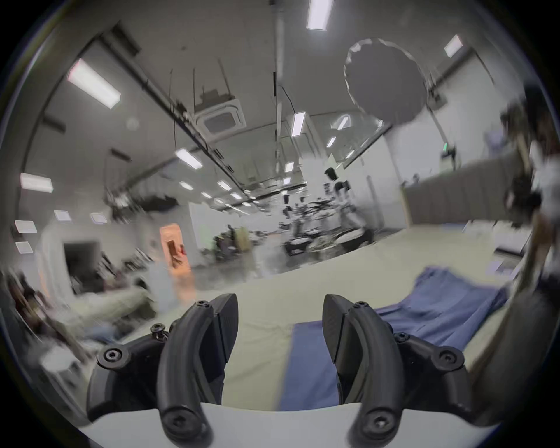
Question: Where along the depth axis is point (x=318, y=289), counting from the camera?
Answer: 29.0 in.

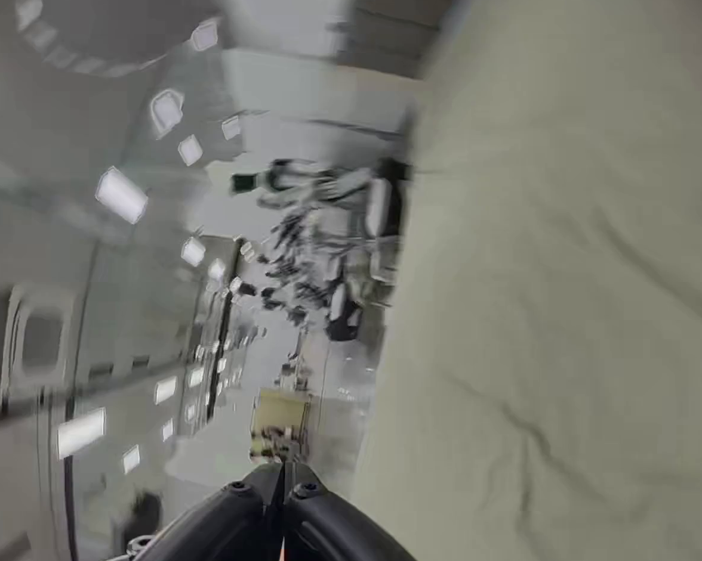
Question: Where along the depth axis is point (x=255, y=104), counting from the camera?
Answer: 128.4 in.

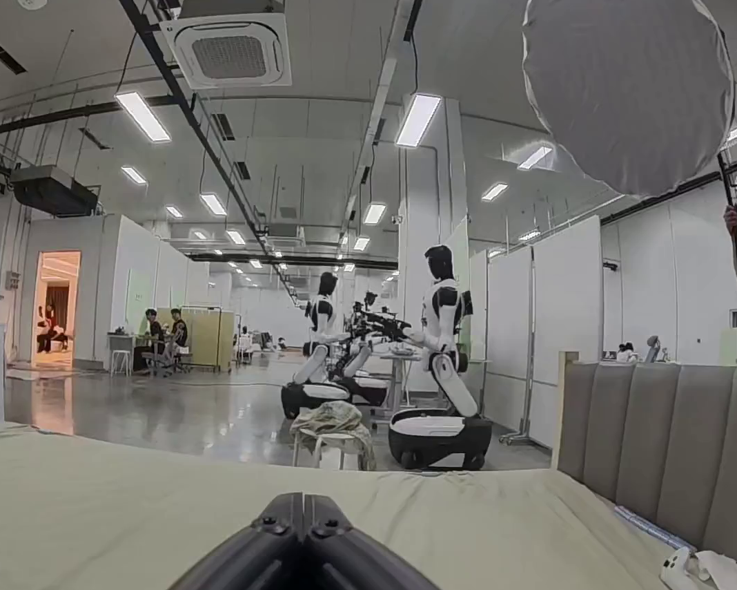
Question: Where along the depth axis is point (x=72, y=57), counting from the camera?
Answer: 170.6 in.

